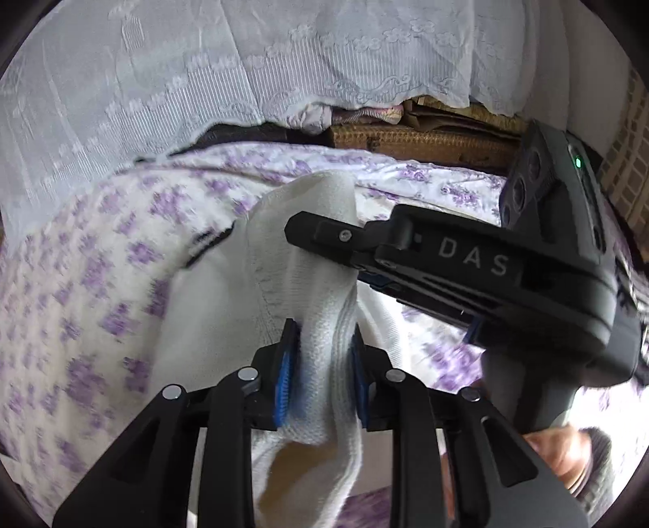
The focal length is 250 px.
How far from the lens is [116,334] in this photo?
197mm

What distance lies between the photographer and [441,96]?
1.220 feet

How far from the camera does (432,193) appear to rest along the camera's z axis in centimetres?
29.1

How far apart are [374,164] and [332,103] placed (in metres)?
0.219

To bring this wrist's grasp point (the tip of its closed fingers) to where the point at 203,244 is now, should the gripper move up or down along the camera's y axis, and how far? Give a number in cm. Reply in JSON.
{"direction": "up", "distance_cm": 6.3}

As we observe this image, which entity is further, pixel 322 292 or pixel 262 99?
pixel 262 99

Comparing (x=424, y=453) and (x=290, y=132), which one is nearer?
(x=424, y=453)

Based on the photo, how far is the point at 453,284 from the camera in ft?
0.201

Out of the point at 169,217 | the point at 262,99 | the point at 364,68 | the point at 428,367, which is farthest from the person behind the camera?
the point at 262,99

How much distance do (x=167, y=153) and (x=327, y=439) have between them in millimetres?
627

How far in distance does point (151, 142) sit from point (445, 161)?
0.697 metres

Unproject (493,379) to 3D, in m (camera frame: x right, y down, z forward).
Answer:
(0.068, 0.044, 0.074)

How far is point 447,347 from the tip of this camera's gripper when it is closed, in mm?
142

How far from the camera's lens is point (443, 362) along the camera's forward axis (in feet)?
0.629

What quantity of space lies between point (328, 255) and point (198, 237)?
248 millimetres

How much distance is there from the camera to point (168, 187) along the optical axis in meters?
0.343

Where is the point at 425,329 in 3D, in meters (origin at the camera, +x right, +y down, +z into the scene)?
(0.098, 0.058, 0.215)

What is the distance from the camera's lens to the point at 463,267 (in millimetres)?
59

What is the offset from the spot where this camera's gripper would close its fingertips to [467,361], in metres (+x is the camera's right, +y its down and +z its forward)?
(0.134, 0.052, 0.059)

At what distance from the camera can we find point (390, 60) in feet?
1.119

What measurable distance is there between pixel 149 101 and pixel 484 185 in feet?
2.197

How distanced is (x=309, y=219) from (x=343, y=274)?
30 millimetres

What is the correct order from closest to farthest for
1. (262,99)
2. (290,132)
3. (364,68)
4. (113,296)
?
(113,296) → (364,68) → (262,99) → (290,132)

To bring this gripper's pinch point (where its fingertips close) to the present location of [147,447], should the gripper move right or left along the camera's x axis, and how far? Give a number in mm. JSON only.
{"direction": "left", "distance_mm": 49}

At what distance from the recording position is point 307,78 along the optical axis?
0.385 metres

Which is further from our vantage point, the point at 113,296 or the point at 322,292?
the point at 113,296

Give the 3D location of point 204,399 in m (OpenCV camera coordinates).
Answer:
(-0.040, 0.045, 0.070)
